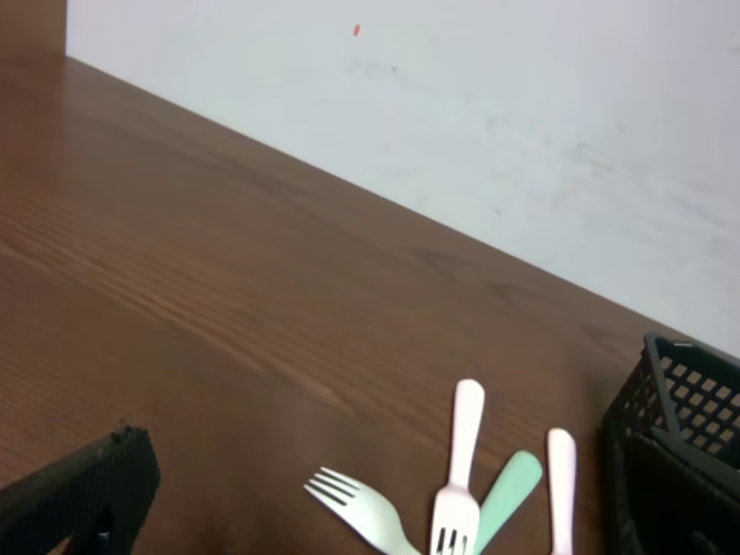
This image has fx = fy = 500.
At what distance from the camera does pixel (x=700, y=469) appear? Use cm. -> About 7.4 centimeters
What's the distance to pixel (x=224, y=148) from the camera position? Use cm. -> About 59.0 centimeters
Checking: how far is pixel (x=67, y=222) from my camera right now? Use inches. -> About 15.3 inches
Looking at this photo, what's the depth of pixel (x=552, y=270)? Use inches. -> About 23.9 inches
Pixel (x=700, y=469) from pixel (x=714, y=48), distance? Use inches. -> About 20.5 inches
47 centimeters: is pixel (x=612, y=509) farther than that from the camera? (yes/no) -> No
